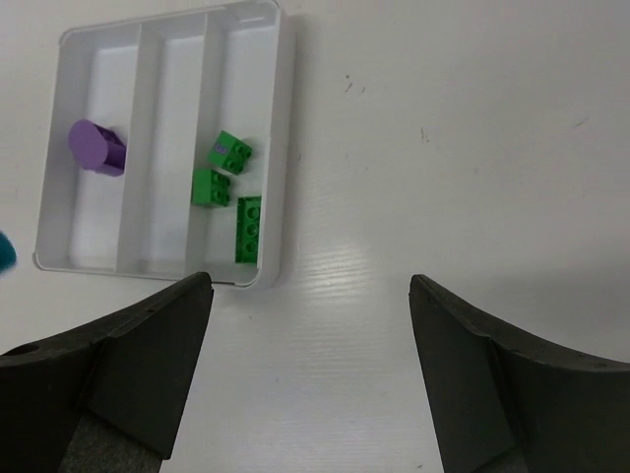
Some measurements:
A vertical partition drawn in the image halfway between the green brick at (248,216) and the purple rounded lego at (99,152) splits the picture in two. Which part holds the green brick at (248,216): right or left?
right
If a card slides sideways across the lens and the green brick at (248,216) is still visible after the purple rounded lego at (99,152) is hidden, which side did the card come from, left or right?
left
